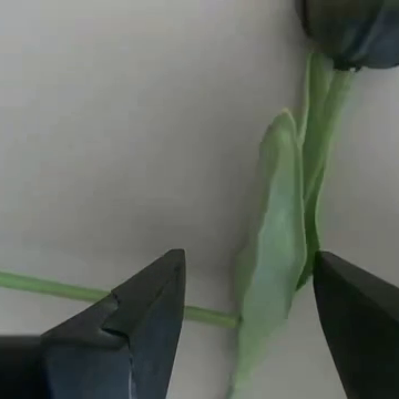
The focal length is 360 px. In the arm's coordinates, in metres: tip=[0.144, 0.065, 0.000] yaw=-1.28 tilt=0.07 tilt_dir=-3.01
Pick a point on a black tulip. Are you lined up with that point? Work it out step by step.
Black tulip: pixel (381, 28)
Going straight down, the gripper lands at: (253, 262)
Error right in the picture: about 0.024 m
Error up in the picture: about 0.065 m
Picture right, in the arm's axes = (cos(yaw), sin(yaw)) = (cos(-1.28), sin(-1.28)) = (0.287, -0.958)
Picture up, in the arm's axes = (-sin(yaw), cos(yaw)) = (0.958, 0.287)
Move = error right * picture right + error up * picture up = 0.024 * (0.287, -0.958) + 0.065 * (0.958, 0.287) = (0.069, -0.004) m
Target = tip + move = (0.144, 0.065) + (0.069, -0.004) = (0.213, 0.061) m
Distance to move = sqrt(0.069^2 + (-0.004)^2) = 0.069 m
Lined up (within 0.02 m)? 0.069 >= 0.02, so no
